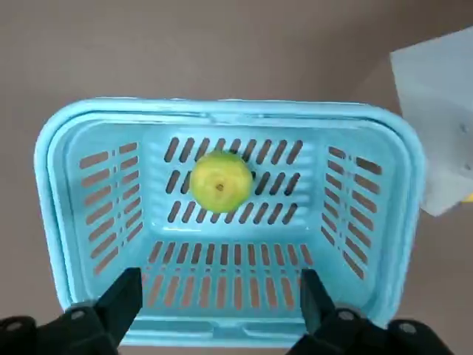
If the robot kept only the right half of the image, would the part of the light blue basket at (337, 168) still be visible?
yes
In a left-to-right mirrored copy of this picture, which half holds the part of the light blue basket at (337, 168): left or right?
left
